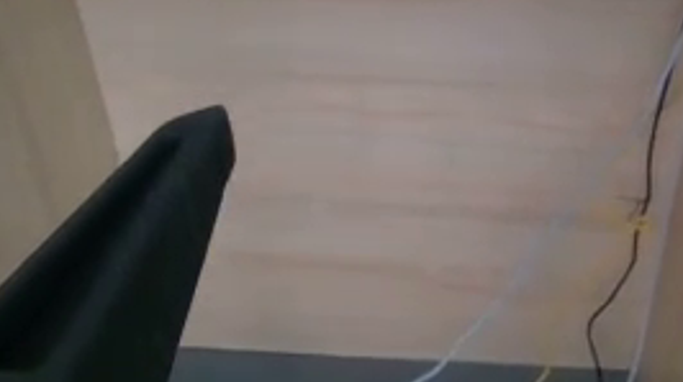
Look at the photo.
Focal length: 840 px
Between the surface at (x=29, y=347) and the surface at (x=417, y=78), the nearer to the camera turns out to be the surface at (x=29, y=347).
The Euclidean distance from the surface at (x=242, y=370) to the surface at (x=157, y=111) measures 463mm.
Measured from the camera, the surface at (x=311, y=39) is 1003mm away.
